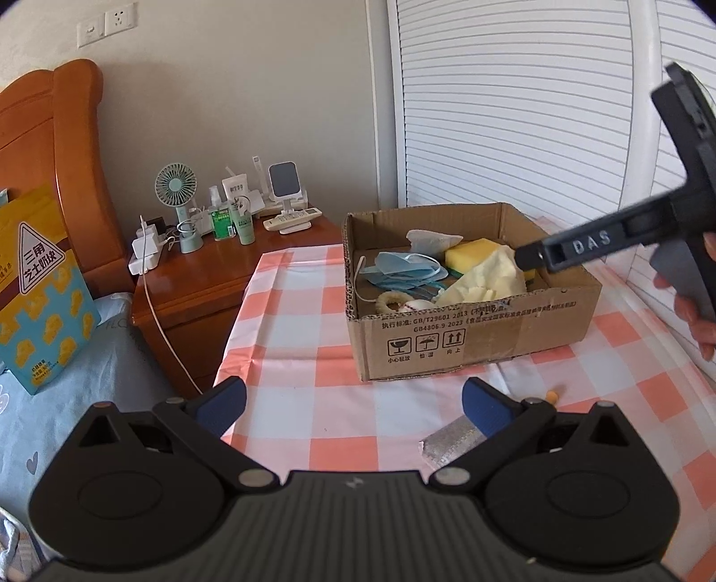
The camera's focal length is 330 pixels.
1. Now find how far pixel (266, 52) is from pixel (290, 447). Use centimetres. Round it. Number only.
94
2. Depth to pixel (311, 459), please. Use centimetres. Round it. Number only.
24
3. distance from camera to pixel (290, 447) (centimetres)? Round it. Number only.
25
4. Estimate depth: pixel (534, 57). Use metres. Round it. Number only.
0.43
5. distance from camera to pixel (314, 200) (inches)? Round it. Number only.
40
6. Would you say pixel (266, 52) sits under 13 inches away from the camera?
No.
